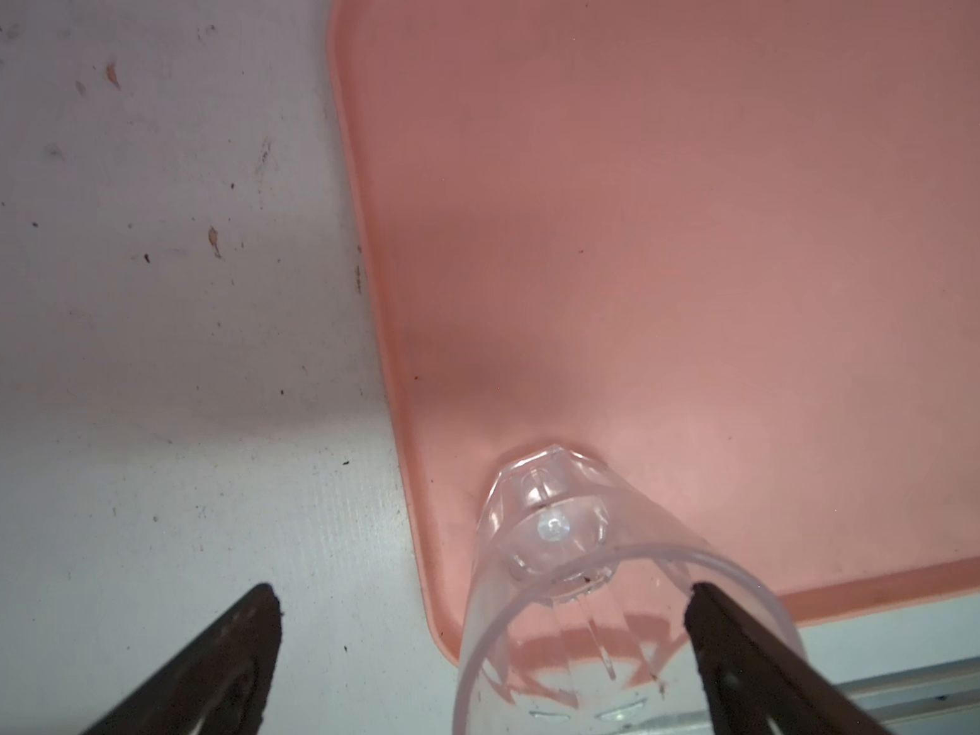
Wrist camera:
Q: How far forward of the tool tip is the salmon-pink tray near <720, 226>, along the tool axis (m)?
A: 0.114 m.
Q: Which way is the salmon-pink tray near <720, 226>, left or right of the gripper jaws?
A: Right.
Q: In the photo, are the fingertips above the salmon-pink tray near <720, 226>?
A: No.
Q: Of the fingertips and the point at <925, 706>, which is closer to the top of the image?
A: The fingertips.
